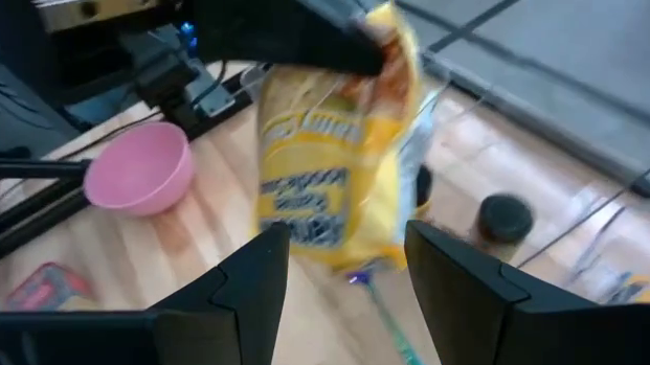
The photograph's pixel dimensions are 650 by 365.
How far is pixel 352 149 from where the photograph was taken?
0.477ft

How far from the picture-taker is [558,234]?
0.382 meters

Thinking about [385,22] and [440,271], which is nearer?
[440,271]

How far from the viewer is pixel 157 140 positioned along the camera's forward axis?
51.5 centimetres

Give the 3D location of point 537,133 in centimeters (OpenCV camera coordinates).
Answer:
(28.4, -6.6, 45.6)

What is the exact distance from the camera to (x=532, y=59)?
1.789m

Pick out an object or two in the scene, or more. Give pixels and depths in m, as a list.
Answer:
- packet (329, 174): 0.149 m

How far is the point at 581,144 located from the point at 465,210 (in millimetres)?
169

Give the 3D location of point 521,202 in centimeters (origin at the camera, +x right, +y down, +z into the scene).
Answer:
(17.0, 1.7, 29.5)

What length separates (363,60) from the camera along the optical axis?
0.138m

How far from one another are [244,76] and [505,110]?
43.4 centimetres

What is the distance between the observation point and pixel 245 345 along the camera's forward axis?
0.063 m

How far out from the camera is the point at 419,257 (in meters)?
0.106

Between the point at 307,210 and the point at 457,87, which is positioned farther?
the point at 457,87

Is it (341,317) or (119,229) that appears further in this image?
(119,229)

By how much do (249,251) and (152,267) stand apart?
1.445ft

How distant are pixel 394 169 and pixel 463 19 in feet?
7.428

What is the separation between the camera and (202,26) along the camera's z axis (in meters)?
0.134
